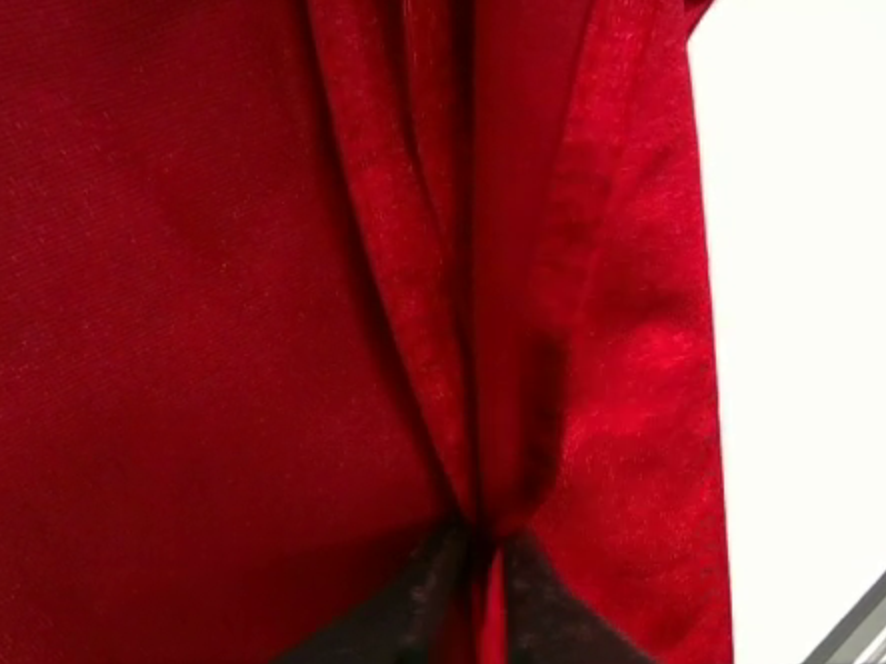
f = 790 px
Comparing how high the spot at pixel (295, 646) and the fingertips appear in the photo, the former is lower.
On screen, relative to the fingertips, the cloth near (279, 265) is higher.
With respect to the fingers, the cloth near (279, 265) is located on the left.
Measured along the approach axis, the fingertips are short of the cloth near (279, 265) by 1.0 cm.
